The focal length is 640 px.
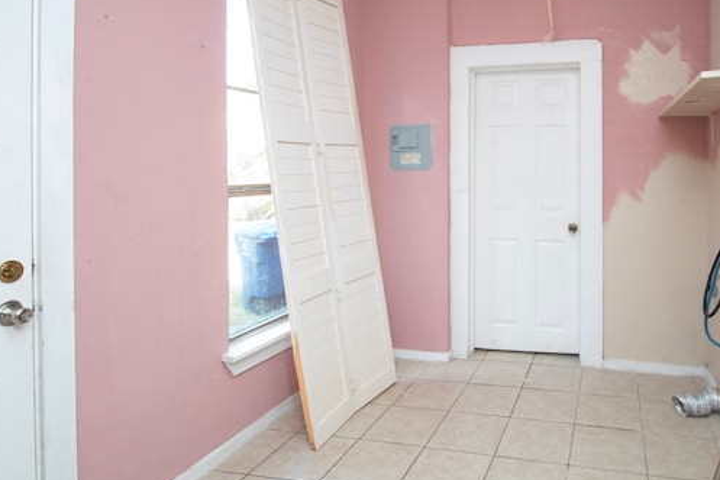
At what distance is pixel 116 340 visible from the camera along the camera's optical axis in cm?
220

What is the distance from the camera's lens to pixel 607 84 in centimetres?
386

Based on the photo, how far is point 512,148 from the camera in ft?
13.8

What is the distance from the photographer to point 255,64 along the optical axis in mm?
2832

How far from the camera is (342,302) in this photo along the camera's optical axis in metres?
3.33

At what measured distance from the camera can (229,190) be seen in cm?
292

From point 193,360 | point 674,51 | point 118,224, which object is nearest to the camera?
point 118,224

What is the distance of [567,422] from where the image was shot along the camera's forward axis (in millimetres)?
3152

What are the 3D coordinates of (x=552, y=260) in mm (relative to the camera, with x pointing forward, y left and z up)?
(4194, -1272, -133)

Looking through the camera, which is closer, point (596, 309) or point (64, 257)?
point (64, 257)

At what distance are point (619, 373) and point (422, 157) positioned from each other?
1816 millimetres

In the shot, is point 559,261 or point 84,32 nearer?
point 84,32

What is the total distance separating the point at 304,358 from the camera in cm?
292

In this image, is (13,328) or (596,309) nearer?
(13,328)

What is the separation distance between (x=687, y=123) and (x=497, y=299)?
1.61 meters

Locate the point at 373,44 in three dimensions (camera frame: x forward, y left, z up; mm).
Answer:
(4211, -88, 1304)

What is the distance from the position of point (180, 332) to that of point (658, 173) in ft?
9.54

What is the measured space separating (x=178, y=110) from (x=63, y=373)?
1051 millimetres

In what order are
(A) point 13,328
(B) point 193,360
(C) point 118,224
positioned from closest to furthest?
(A) point 13,328
(C) point 118,224
(B) point 193,360

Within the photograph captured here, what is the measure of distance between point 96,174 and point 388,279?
98.7 inches

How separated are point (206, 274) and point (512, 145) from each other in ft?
7.80

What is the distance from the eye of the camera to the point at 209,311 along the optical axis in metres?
2.69

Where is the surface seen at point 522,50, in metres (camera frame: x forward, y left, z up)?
(3.98, -1.03, 1.20)
